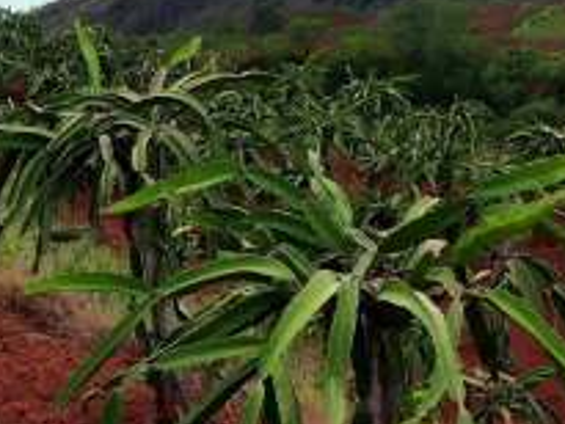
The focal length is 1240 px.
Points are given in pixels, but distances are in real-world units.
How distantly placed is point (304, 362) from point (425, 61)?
108 feet

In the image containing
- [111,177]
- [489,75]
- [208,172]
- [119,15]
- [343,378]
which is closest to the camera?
[343,378]

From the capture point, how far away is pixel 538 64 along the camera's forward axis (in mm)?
38090

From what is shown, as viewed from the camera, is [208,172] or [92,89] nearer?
[208,172]

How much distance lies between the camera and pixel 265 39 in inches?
1611

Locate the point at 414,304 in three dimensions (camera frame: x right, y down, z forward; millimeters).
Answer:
(249, 178, 2526)

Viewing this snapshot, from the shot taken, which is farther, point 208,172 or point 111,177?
point 111,177

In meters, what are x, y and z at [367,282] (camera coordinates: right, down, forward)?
(0.17, 0.15, 2.71)

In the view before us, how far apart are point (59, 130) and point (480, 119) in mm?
11848

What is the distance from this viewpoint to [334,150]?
542 inches

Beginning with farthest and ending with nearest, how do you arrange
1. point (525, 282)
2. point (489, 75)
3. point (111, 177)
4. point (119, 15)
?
point (119, 15)
point (489, 75)
point (111, 177)
point (525, 282)

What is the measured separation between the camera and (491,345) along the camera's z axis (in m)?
3.13

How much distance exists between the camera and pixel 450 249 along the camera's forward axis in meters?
2.70

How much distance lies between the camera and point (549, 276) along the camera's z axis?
3345 millimetres

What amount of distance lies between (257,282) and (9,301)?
11.3ft

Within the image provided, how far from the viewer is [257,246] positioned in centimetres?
309

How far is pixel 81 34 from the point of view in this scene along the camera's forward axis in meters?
4.67

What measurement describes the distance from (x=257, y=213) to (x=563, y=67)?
35.8 meters

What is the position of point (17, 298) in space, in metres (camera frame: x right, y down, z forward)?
(-1.31, 0.44, 6.07)

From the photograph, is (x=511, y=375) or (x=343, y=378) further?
(x=511, y=375)

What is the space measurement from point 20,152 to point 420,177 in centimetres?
718

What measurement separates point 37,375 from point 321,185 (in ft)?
8.28

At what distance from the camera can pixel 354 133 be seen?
12890mm
